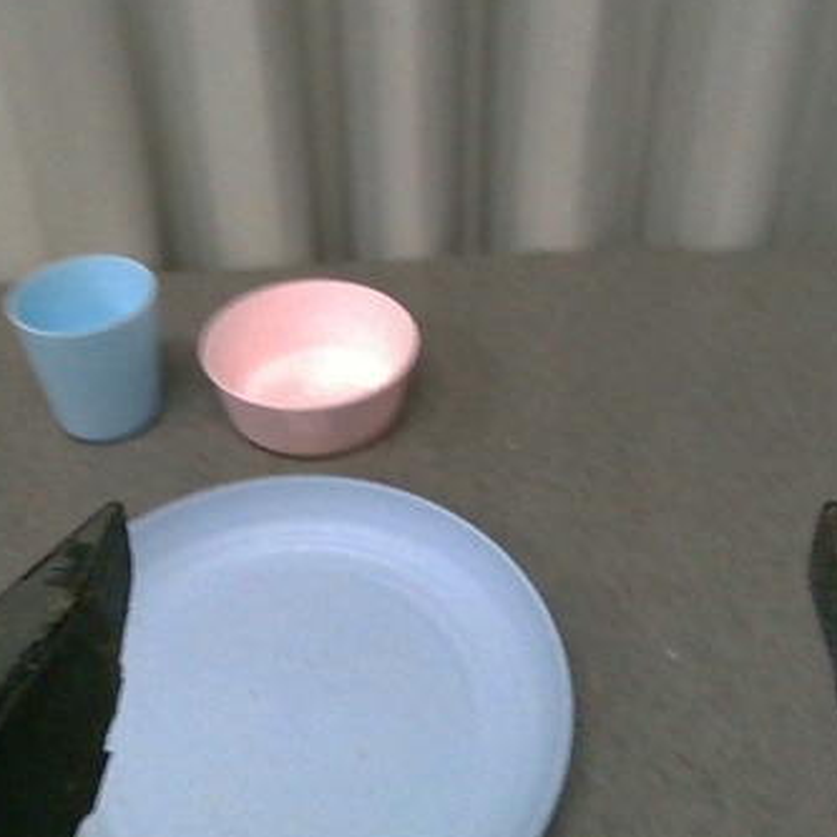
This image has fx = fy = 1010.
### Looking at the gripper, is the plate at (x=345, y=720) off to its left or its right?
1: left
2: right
1

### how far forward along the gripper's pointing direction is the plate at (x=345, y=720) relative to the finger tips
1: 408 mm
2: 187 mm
2

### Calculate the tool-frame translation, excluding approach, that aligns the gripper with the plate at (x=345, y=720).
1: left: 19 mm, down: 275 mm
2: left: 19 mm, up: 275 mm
1

